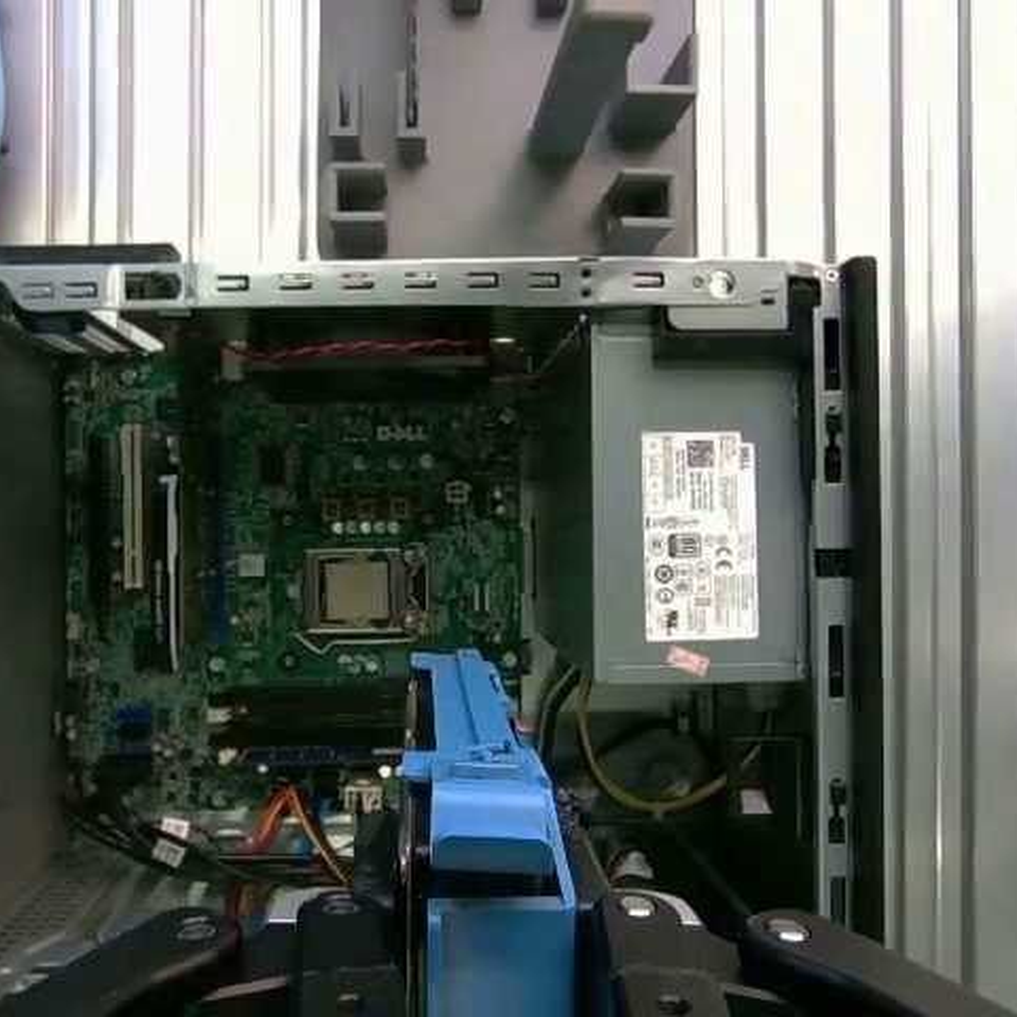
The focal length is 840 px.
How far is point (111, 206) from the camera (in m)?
0.462
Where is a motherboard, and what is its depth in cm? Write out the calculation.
Location: (268, 549)
Opposite edges: (67, 581), (523, 584)
Size in the image = sqrt((523 - 67)**2 + (584 - 581)**2) = 456 px
Real size ~ 24.3 cm
Depth = focal length * real size / size in the image = 840 * 24.3 / 456 = 44.8 cm
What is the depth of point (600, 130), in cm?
46.5
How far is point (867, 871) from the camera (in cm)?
29.8
